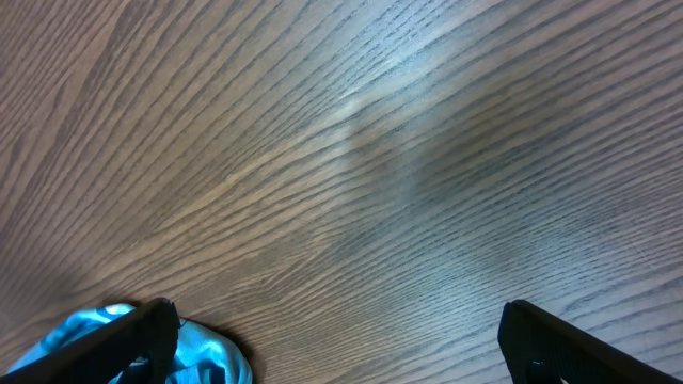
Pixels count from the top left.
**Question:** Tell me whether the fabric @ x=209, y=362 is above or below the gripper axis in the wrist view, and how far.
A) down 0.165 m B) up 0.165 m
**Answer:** A

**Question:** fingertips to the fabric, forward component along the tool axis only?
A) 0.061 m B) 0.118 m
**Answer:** B

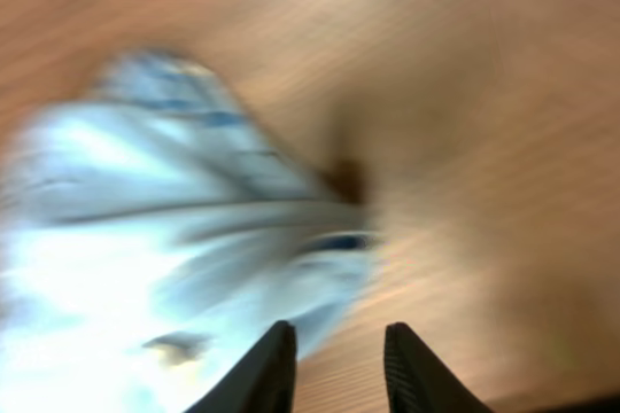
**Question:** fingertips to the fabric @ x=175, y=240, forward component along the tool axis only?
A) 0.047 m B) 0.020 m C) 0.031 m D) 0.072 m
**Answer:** D

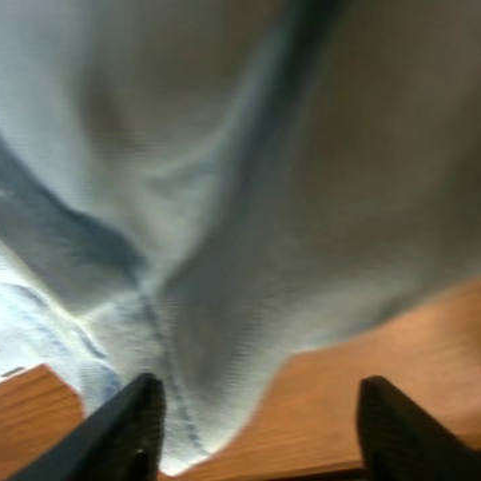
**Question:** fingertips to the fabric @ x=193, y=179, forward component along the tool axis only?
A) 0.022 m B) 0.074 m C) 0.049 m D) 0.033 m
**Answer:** D

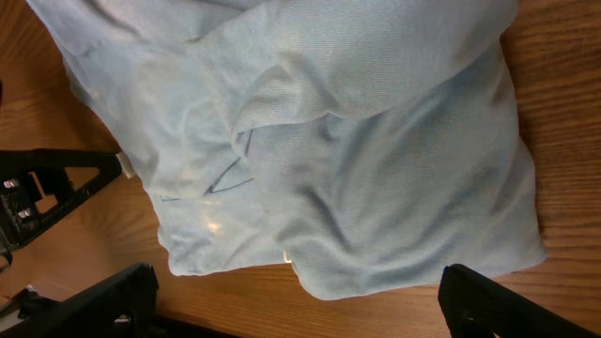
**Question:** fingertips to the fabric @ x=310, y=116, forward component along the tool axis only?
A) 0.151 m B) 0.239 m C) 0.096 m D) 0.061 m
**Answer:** C

